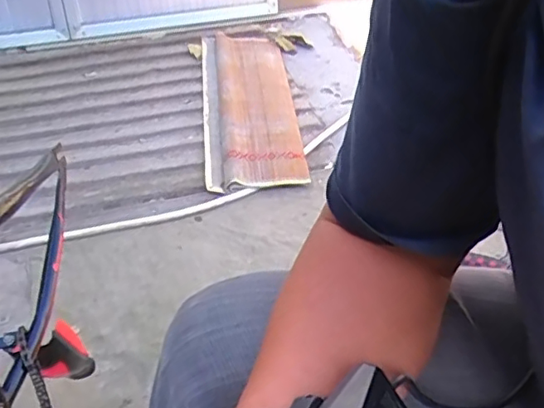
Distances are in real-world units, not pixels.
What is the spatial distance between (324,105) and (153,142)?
0.526m

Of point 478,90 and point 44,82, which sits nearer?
point 478,90

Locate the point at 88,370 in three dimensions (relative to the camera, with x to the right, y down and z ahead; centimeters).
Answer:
(-29.2, 26.4, 91.9)

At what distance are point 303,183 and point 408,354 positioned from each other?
1262mm

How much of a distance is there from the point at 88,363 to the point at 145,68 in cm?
105.7

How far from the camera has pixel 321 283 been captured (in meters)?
0.328

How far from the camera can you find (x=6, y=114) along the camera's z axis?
5.596 feet

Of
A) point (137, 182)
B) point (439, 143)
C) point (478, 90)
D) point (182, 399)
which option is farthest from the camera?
point (137, 182)

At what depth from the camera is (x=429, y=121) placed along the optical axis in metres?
0.260

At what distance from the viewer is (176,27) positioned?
5.836 feet

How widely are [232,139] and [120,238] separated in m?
0.416

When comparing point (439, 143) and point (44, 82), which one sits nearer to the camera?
point (439, 143)

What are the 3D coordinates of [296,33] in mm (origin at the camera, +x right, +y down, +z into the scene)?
(79, -551, 1867)

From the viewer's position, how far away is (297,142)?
164.5 centimetres

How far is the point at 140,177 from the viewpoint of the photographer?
1.596 meters

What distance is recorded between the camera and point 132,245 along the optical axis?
4.703 ft

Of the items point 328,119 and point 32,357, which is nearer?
point 32,357

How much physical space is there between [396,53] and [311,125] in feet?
4.802

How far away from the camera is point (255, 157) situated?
159.4 cm

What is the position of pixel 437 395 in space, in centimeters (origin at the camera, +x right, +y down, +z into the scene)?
(11.0, 12.7, 38.4)

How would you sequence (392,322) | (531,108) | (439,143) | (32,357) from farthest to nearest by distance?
(32,357) → (392,322) → (439,143) → (531,108)

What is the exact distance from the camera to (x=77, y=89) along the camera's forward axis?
169.2 centimetres

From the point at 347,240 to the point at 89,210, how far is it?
1.273 m
